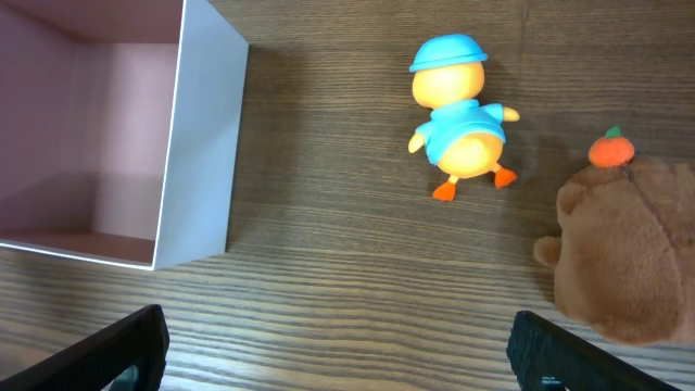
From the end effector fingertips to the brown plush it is 18.5 centimeters.
